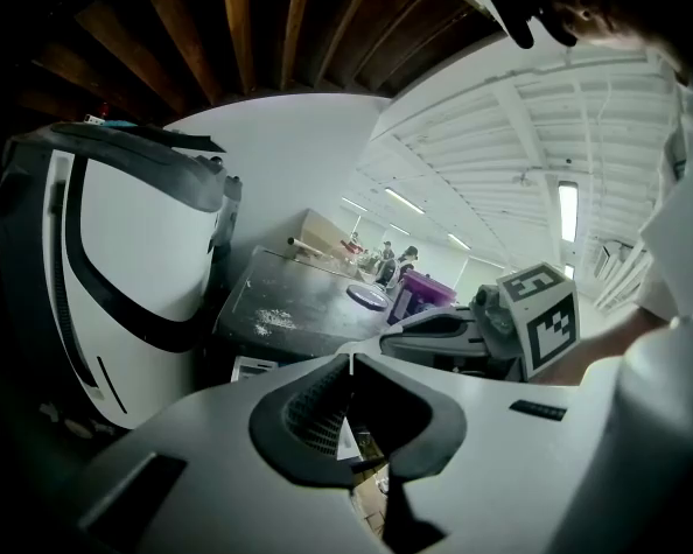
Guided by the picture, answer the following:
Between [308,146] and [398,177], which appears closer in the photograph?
[308,146]

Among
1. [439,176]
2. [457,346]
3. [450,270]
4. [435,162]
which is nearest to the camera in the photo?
[457,346]

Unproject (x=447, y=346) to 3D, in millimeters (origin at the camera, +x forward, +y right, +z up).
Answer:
(142, 91, -65)

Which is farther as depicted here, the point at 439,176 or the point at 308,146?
the point at 439,176

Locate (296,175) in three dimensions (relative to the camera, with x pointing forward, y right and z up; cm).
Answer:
(135.9, -43.1, 87.1)

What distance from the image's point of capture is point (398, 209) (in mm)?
4556

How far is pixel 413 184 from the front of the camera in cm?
316.4

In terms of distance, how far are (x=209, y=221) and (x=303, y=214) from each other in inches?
48.22

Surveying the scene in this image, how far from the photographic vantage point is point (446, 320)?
18.8 centimetres

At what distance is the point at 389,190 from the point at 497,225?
2.517 meters

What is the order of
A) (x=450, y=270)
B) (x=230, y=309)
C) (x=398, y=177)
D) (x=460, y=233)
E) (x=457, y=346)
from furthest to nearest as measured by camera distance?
(x=450, y=270) > (x=460, y=233) > (x=398, y=177) > (x=230, y=309) > (x=457, y=346)

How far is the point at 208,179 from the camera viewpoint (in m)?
0.319

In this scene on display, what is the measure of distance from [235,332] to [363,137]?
1.891 m

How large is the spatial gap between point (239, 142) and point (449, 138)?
222.1 cm

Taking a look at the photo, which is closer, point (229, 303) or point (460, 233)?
point (229, 303)

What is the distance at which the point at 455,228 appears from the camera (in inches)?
166.60

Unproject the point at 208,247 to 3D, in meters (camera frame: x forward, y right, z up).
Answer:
(0.431, -0.398, 0.080)

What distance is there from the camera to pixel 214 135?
37.79 inches

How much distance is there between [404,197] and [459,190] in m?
1.409

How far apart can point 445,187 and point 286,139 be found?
2.674m

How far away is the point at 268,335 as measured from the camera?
9.73 inches

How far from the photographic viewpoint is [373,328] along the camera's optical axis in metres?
0.429

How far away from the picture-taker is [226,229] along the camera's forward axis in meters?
0.959
